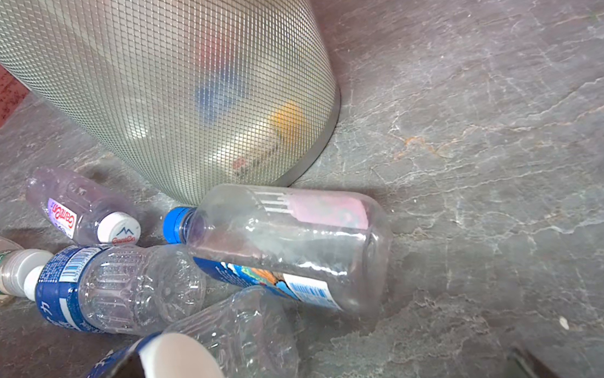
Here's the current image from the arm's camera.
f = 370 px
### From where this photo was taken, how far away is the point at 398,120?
32.8 centimetres.

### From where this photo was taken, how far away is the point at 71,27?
19.8 centimetres.

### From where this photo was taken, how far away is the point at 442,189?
27.5 centimetres.

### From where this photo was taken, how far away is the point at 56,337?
35.0 centimetres.

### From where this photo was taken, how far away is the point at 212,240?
25.9 centimetres.

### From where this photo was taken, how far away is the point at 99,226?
34.4 centimetres.

